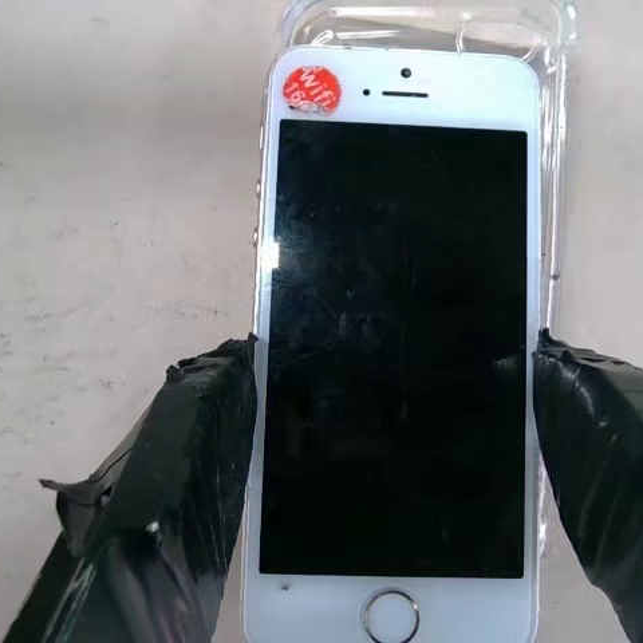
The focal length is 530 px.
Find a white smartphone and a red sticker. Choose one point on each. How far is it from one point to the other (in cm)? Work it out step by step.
White smartphone: pixel (391, 535), depth ≈ 9.7 cm
Red sticker: pixel (311, 87), depth ≈ 10.5 cm
Offset in the image plane ≈ 8.7 cm
Depth offset = 10.5 - 9.7 = 0.8 cm
Distance = sqrt(offset in the image plane^2 + depth offset^2) = sqrt(8.7^2 + 0.8^2) = 8.7 cm
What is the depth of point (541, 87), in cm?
11.3
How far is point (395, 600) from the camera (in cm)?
9.6
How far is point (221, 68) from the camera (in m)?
0.106
